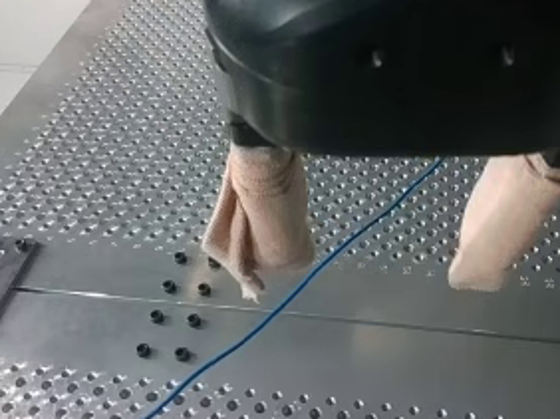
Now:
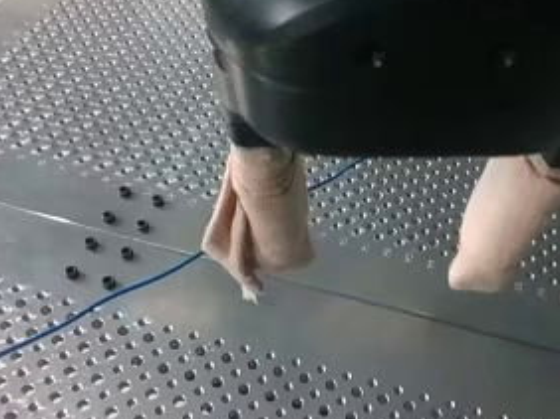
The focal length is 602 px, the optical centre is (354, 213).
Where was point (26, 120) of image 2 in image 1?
[70, 201]
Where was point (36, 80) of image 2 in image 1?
[72, 160]
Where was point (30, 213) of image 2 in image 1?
[91, 296]
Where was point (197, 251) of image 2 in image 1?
[262, 306]
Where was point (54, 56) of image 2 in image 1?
[85, 133]
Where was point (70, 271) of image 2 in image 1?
[141, 349]
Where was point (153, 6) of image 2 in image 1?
[171, 65]
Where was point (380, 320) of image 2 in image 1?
[462, 348]
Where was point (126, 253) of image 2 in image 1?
[193, 320]
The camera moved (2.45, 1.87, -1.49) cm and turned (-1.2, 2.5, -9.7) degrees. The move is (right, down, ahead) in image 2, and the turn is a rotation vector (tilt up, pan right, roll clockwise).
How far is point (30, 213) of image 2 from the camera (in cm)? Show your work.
In image 1: (91, 296)
Lens distortion: small
With the camera's turn undone = (91, 296) rotated by (1.2, -2.5, 9.7) degrees = (50, 236)
Shift in y = 236 - 213 = 23 px
Pixels from centre = 236 - 213 = 23 px
Depth = (focal length × move down - pixels from centre × move ahead) / shift = (602 × 1.87 - 23 × (-1.49)) / 23 = (1125.74 - (-34.27)) / 23 = 1160.01 / 23 = 50.4 cm
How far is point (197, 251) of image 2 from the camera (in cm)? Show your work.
In image 1: (262, 306)
Lens distortion: small
With the camera's turn undone = (262, 306) rotated by (1.2, -2.5, 9.7) degrees = (222, 275)
Shift in x = 222 - 197 = 25 px
Pixels from centre = 222 - 354 = -132 px
Depth = (focal length × move right - pixels from centre × move ahead) / shift = (602 × 2.45 - (-132) × (-1.49)) / 25 = (1474.9 - 196.68) / 25 = 1278.22 / 25 = 51.1 cm
